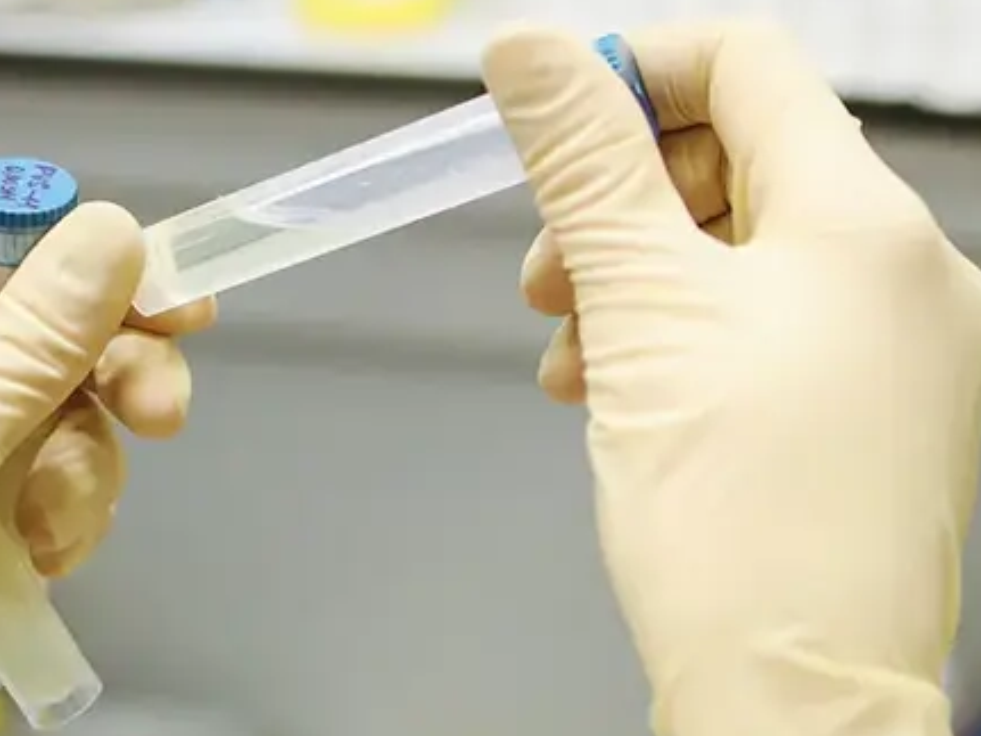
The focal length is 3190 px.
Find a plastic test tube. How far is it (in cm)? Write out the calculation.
Position in the image: (10, 570)
Opposite edges: (5, 160), (37, 725)
Span in the image = sqrt((37 - 5)^2 + (725 - 160)^2) = 566 px
Real span ≈ 11.1 cm
Depth = focal length * real span / span in the image = 3190 * 11.1 / 566 = 62.6 cm
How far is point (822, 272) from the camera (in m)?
0.595
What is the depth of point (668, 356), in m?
0.594
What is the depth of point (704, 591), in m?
0.583
